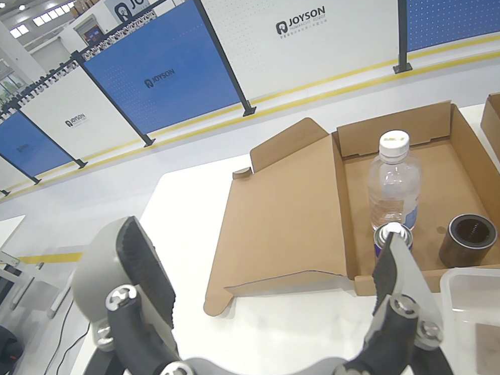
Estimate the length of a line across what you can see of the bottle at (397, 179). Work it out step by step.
Physical size ~ 6.0 cm
Edge pixels: (368, 179), (420, 179)
Size in the image = 420 - 368 = 52 px
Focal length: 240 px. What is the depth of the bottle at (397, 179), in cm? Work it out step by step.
Depth = focal length * physical size / size in the image = 240 * 6.0 / 52 = 27.7 cm
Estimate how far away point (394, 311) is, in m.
0.079
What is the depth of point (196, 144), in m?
2.592
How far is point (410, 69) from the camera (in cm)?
193.6
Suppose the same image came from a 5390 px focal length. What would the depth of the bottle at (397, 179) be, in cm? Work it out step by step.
Depth = focal length * physical size / size in the image = 5390 * 6.0 / 52 = 621.9 cm
